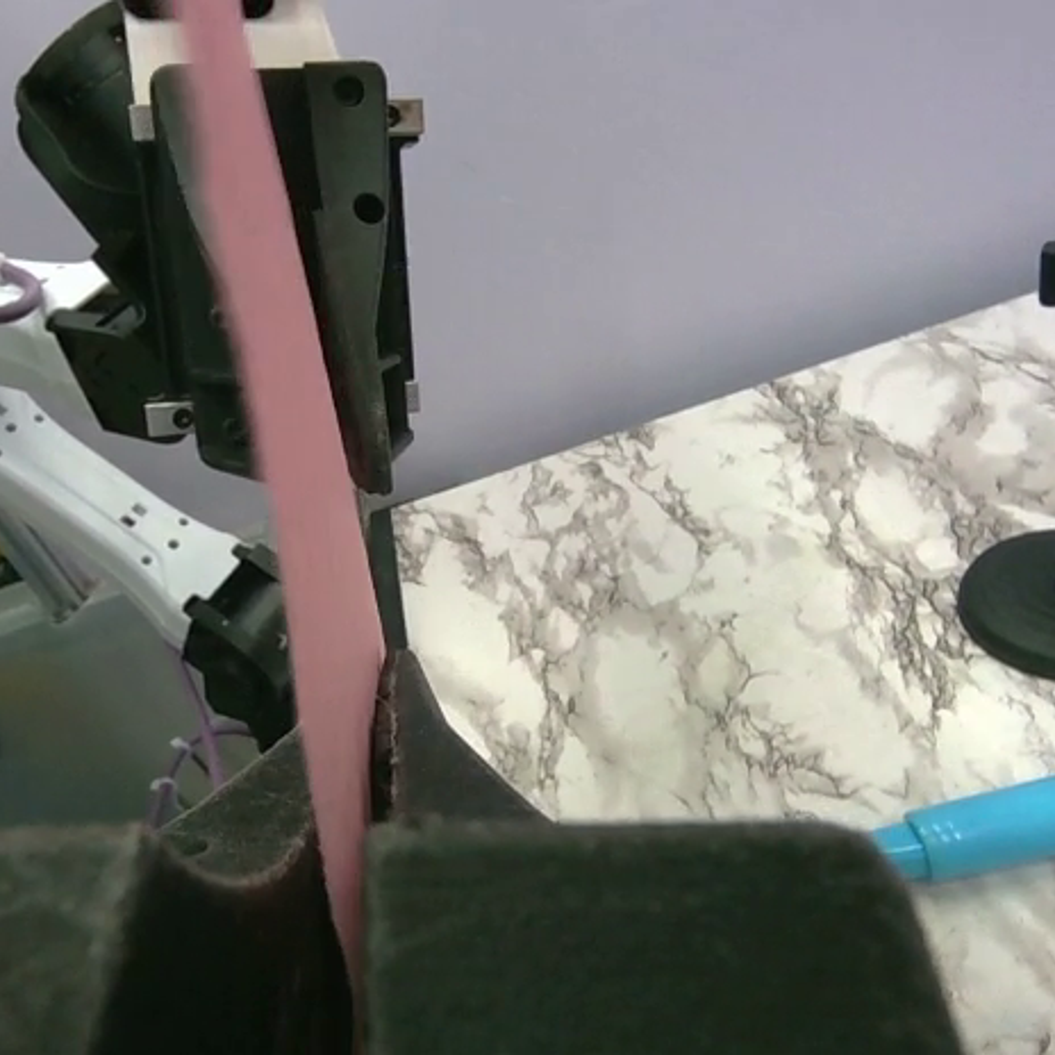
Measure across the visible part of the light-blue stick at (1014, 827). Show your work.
Physical span: about 3.2 cm
Endpoints: (1005, 789), (1023, 862)
Span in pixels = sqrt((1023 - 1005)^2 + (862 - 789)^2) = 75 px
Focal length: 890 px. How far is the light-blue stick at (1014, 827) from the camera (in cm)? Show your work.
Distance = focal length * physical span / span in pixels = 890 * 3.2 / 75 = 38.0 cm
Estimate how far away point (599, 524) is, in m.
0.693
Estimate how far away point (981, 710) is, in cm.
47.2
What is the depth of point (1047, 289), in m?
0.384
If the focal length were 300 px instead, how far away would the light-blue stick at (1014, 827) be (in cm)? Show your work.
Distance = focal length * physical span / span in pixels = 300 * 3.2 / 75 = 12.8 cm
